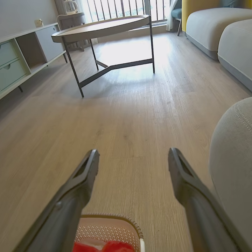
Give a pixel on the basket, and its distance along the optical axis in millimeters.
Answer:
(109,228), 420 millimeters

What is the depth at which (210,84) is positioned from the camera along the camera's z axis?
1.239m

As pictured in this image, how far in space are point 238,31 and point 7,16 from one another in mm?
2375

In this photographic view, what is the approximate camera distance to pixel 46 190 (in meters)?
0.751

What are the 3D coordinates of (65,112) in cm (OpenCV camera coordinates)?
(-44.7, -10.0, 130.0)

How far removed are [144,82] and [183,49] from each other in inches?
38.57

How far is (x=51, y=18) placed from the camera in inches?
112.56

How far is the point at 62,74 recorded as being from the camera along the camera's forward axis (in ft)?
6.858

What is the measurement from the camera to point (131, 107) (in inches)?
46.68

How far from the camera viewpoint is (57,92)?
65.20 inches

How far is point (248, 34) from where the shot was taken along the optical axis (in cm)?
97.8

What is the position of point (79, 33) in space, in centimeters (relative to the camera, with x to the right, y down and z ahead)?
(-32.2, -63.9, 119.7)

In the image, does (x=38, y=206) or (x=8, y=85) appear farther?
(x=8, y=85)

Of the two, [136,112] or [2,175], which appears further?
[136,112]

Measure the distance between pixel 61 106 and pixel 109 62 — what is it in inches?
39.85

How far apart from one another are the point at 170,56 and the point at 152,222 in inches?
71.11

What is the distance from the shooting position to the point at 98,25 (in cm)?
140.7

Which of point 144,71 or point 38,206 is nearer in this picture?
point 38,206
